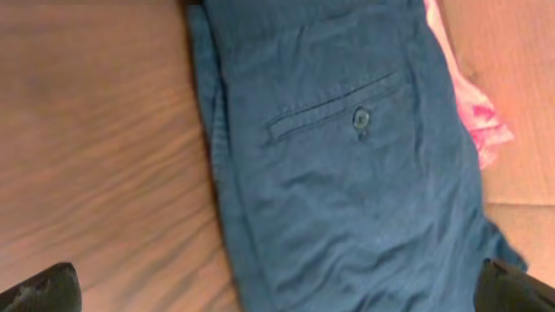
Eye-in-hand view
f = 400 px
the navy fabric at pixel x=358, y=230 left or right of hand: Right.
gripper approach offset of the navy fabric at pixel x=358, y=230: 17.0 cm.
